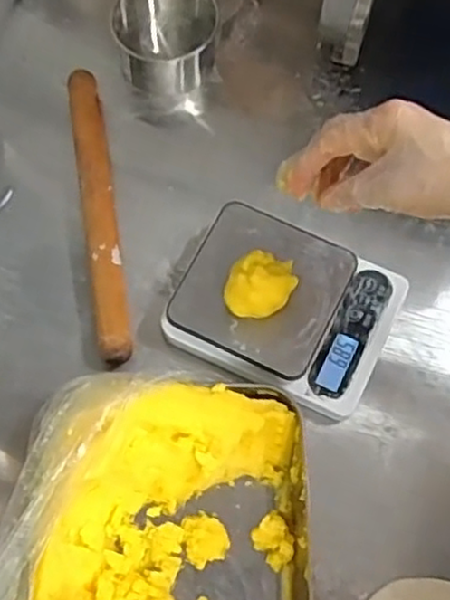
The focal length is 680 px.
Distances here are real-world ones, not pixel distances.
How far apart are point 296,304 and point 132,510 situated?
0.211 meters

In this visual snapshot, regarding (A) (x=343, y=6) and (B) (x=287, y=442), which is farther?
(A) (x=343, y=6)

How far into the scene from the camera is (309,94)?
0.683m

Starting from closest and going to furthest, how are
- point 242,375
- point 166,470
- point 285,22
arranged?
point 166,470, point 242,375, point 285,22

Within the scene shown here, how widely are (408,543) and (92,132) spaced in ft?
1.453

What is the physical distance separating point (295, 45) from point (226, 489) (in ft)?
1.452

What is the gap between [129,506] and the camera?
51.8cm

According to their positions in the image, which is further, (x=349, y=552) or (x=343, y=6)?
(x=343, y=6)

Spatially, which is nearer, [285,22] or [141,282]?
[141,282]

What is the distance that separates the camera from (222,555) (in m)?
0.509

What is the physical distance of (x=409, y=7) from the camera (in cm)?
78.9

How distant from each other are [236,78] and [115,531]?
17.19 inches

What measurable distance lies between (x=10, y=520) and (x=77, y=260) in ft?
0.804

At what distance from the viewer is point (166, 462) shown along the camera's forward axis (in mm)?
505

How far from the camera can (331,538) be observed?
523 millimetres

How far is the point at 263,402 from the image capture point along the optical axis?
1.699 feet

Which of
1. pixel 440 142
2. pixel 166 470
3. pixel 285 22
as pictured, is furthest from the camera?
pixel 285 22

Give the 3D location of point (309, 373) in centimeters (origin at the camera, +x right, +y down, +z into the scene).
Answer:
(6.7, 6.0, 54.8)

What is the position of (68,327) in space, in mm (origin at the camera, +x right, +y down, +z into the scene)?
(-135, 24, 584)

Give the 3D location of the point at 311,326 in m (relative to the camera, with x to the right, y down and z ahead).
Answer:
(0.069, 0.022, 0.551)

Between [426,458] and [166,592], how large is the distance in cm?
23.4

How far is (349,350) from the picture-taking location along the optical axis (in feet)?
1.851

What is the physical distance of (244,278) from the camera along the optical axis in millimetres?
525
